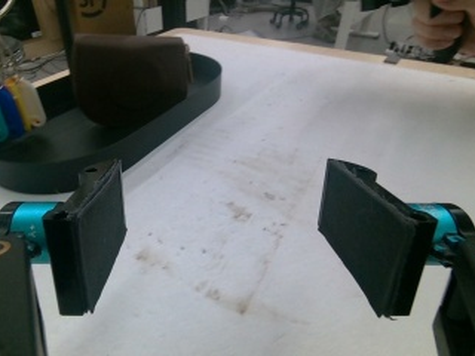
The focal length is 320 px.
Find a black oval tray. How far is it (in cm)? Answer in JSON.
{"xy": [61, 143], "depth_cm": 31.2}
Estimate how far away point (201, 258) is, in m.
0.203
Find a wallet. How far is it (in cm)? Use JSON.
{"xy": [129, 70], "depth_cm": 28.8}
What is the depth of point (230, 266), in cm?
19.8
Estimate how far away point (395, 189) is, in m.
0.254
